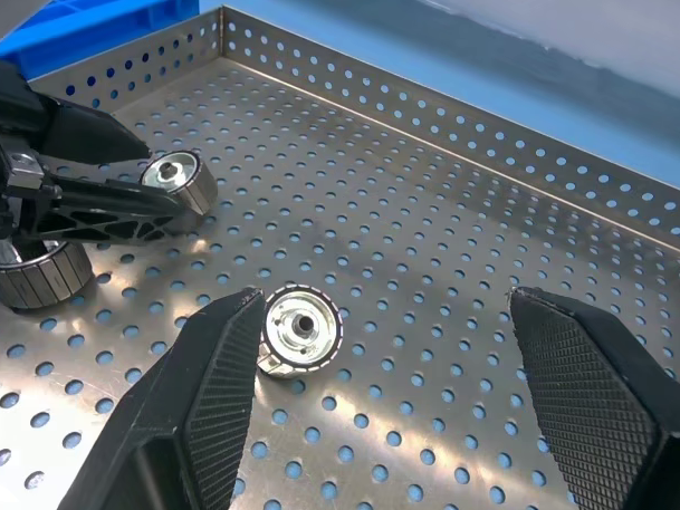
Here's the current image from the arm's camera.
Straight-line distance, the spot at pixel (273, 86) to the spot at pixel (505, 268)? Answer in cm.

24.0 centimetres.

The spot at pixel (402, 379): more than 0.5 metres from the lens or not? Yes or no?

No.

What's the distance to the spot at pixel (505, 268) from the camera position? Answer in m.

0.282 metres.

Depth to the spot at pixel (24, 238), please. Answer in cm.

17.9 centimetres.

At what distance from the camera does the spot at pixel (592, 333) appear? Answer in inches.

2.9 inches.

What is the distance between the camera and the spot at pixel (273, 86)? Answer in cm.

37.3 centimetres.

